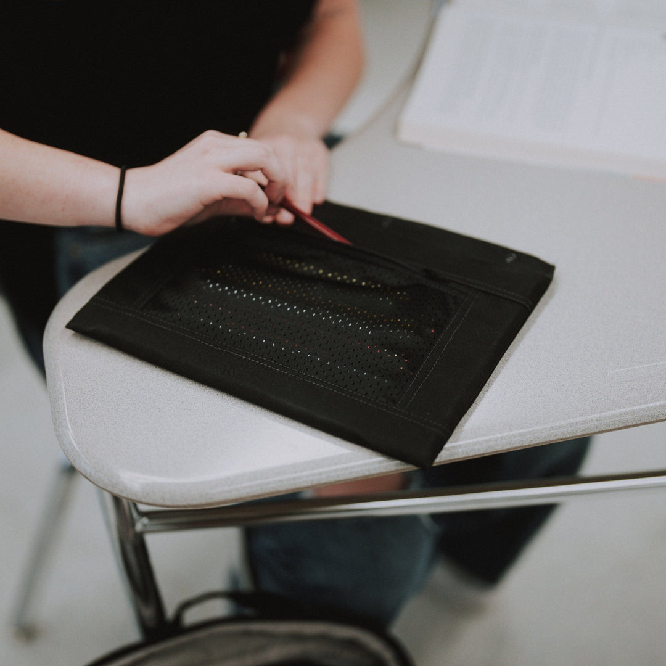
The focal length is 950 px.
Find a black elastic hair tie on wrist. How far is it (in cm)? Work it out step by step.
Location: (119, 200)
Edge pixels: (118, 232), (123, 164)
Apparent size = √((123 - 118)² + (232 - 164)²) = 68 px
Actual size ≈ 4.4 cm
Distance = focal length × actual size / apparent size = 950 × 4.4 / 68 = 61.5 cm
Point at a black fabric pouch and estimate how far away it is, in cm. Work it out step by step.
Location: (327, 319)
Edge pixels: (90, 302), (517, 332)
Apparent size = √((517 - 90)² + (332 - 302)²) = 428 px
Actual size ≈ 26.5 cm
Distance = focal length × actual size / apparent size = 950 × 26.5 / 428 = 58.8 cm
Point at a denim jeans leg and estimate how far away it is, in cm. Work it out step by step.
Location: (344, 564)
Edge pixels: (250, 563), (430, 565)
Apparent size = √((430 - 250)² + (565 - 563)²) = 180 px
Actual size ≈ 17.4 cm
Distance = focal length × actual size / apparent size = 950 × 17.4 / 180 = 91.8 cm
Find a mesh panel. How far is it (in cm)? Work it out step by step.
Location: (313, 314)
Edge pixels: (161, 288), (438, 335)
Apparent size = √((438 - 161)² + (335 - 288)²) = 281 px
Actual size ≈ 17.6 cm
Distance = focal length × actual size / apparent size = 950 × 17.6 / 281 = 59.5 cm
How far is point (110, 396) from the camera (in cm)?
57.5
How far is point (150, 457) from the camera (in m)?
0.550
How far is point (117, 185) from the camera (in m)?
0.627
